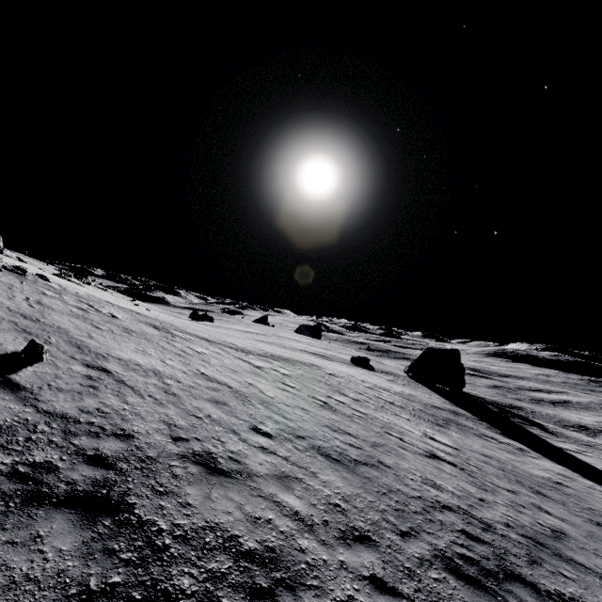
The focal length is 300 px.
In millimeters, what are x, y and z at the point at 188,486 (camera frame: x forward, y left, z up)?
(6230, 2327, -3845)

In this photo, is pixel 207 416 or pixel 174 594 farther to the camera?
pixel 207 416

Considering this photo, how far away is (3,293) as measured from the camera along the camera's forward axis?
13641mm

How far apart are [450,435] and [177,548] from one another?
1772 centimetres

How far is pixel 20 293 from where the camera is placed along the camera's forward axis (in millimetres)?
14766

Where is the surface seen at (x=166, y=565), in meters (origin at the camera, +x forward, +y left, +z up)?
(4.50, 2.00, -3.96)

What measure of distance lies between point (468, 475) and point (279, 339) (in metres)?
45.2

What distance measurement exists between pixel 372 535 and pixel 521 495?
31.6 feet

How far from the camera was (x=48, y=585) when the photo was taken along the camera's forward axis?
3.79 metres

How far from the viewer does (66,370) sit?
928cm

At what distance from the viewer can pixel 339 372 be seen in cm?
2938

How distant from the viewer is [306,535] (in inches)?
236

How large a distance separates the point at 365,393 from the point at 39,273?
26626mm

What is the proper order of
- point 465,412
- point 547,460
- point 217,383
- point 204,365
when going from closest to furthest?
point 217,383 < point 204,365 < point 547,460 < point 465,412

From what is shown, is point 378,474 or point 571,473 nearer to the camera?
point 378,474

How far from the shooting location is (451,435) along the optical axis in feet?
59.7

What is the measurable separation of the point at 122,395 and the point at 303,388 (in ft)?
33.1

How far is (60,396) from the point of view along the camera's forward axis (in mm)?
7828

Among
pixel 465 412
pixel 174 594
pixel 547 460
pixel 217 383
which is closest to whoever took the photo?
pixel 174 594

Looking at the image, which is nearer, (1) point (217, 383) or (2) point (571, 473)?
(1) point (217, 383)

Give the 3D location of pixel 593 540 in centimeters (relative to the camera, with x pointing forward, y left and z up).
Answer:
(1045, -1014, -831)

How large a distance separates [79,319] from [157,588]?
554 inches

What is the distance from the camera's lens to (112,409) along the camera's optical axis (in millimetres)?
8031
